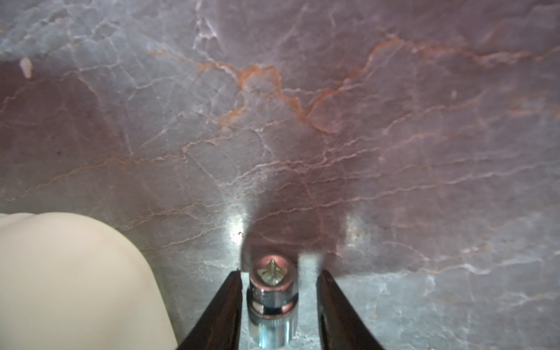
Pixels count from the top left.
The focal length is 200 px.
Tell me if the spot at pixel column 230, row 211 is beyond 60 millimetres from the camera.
Yes.
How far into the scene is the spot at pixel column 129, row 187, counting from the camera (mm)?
93 millimetres.
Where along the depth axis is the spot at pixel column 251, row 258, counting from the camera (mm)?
99 millimetres.
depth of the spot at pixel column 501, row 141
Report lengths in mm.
72 millimetres.
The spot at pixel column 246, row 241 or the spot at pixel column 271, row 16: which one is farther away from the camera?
The spot at pixel column 246, row 241.
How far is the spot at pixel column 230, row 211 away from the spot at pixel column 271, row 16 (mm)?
74 millimetres.
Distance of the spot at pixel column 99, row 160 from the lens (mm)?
90 millimetres.
